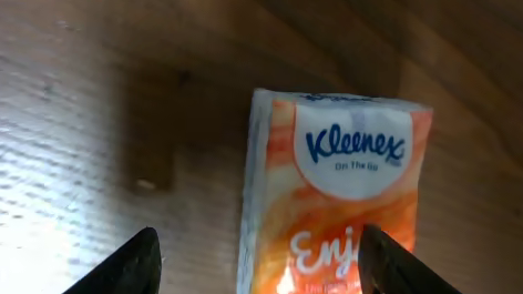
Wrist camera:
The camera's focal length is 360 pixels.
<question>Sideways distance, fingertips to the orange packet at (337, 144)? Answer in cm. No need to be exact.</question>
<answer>2 cm to the right.</answer>
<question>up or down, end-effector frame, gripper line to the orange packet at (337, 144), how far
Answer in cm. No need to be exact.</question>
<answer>3 cm up.</answer>
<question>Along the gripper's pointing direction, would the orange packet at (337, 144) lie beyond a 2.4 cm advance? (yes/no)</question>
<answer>No.</answer>
